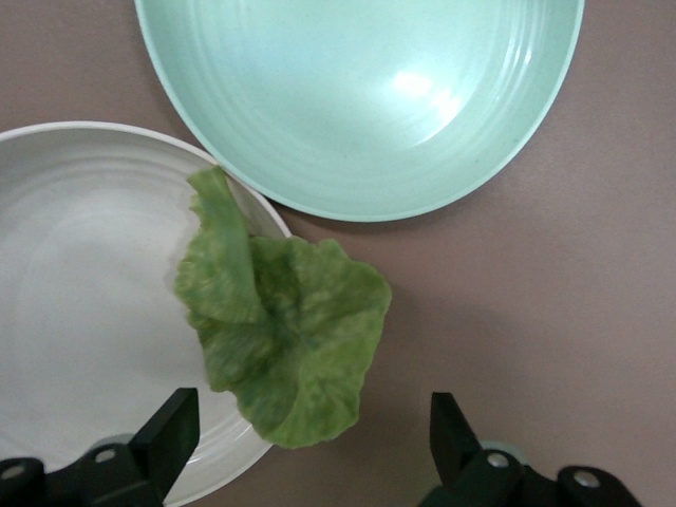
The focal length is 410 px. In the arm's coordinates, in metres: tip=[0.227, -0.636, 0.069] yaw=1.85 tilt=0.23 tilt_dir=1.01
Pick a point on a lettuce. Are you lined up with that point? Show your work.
Lettuce: pixel (286, 338)
Going straight down, the gripper lands at: (310, 377)
Offset right in the image: about -0.010 m
Offset up in the image: about 0.010 m
Image right, in the arm's axes = (cos(yaw), sin(yaw)) = (cos(1.85), sin(1.85)) = (-0.276, 0.961)
Image up, in the arm's axes = (-sin(yaw), cos(yaw)) = (-0.961, -0.276)
Move = offset right * image right + offset up * image up = -0.010 * (-0.276, 0.961) + 0.010 * (-0.961, -0.276) = (-0.007, -0.012) m
New position = tip + move = (0.227, -0.636) + (-0.007, -0.012) = (0.220, -0.648) m
Distance to move = sqrt((-0.007)^2 + (-0.012)^2) = 0.014 m
Lined up (within 0.02 m)? 0.014 < 0.02, so yes
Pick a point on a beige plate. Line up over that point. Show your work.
Beige plate: pixel (86, 318)
Going straight down, the gripper lands at: (310, 377)
Offset right in the image: about -0.112 m
Offset up in the image: about 0.021 m
Image right, in the arm's axes = (cos(yaw), sin(yaw)) = (cos(1.85), sin(1.85)) = (-0.276, 0.961)
Image up, in the arm's axes = (-sin(yaw), cos(yaw)) = (-0.961, -0.276)
Move = offset right * image right + offset up * image up = -0.112 * (-0.276, 0.961) + 0.021 * (-0.961, -0.276) = (0.011, -0.113) m
New position = tip + move = (0.227, -0.636) + (0.011, -0.113) = (0.238, -0.749) m
Distance to move = sqrt(0.011^2 + (-0.113)^2) = 0.114 m
Already lined up (within 0.02 m)? 0.114 >= 0.02, so no
